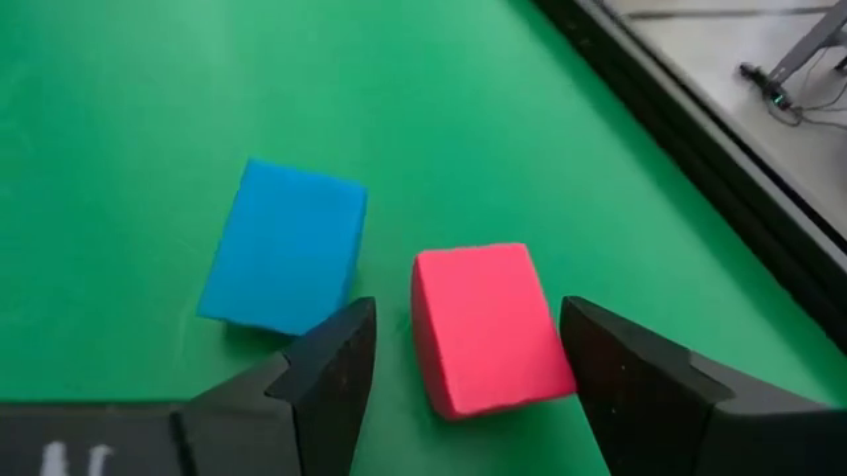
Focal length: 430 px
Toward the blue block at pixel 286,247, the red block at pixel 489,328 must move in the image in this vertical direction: up.
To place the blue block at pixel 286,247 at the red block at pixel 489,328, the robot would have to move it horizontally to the right in the image.
